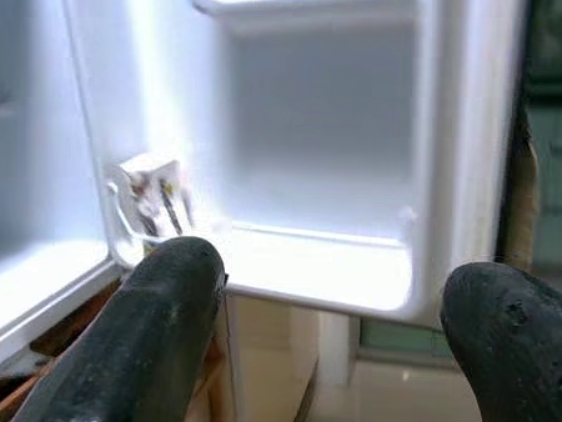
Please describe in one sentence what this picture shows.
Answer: Two dark gripper fingers are in front of the open, brightly lit white interior of what appears to be a small refrigerator or cabinet, with a small patterned item inside at the left.
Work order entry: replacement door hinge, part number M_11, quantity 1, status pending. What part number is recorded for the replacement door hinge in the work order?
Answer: M_11
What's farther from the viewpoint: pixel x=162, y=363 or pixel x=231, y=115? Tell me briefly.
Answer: I think pixel x=231, y=115.
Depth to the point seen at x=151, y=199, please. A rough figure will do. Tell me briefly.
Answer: Roughly 48cm.
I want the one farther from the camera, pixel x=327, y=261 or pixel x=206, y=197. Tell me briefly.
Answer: It would be pixel x=206, y=197.
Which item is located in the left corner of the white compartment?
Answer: A small white item with dark markings
